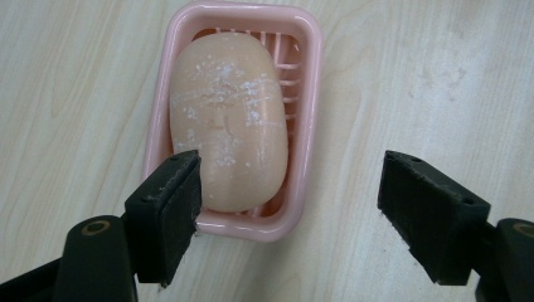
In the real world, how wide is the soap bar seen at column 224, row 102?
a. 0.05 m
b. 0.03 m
a. 0.05 m
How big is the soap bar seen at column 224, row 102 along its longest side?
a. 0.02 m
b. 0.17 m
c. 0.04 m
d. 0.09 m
d. 0.09 m
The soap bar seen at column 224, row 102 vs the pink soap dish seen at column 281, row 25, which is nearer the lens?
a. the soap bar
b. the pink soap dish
a. the soap bar
